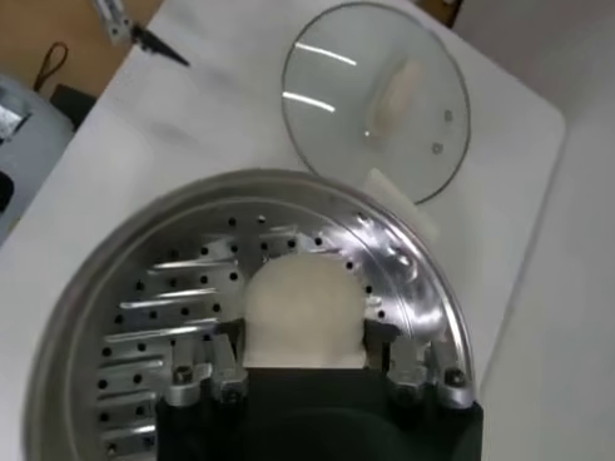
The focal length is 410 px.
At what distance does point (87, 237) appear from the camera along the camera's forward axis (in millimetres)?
432

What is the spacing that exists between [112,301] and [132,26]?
9.26 inches

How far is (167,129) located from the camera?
473 millimetres

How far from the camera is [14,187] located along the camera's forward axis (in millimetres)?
838

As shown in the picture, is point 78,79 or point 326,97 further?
point 78,79

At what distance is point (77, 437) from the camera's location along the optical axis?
27.2cm

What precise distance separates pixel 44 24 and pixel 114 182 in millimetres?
1035

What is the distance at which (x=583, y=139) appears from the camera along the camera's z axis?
621 mm

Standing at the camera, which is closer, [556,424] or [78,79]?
[556,424]

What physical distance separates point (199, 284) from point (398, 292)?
165 millimetres

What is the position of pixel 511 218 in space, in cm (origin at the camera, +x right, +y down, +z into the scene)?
(29.2, -1.7, 60.4)

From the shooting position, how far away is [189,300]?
1.040 feet

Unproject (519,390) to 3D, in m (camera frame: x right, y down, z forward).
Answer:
(0.254, 0.192, 0.504)

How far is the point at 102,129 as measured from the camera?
45.2cm

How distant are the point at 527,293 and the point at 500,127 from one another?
0.800 feet

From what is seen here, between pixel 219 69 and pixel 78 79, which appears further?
pixel 78 79

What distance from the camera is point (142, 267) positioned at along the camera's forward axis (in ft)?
1.005
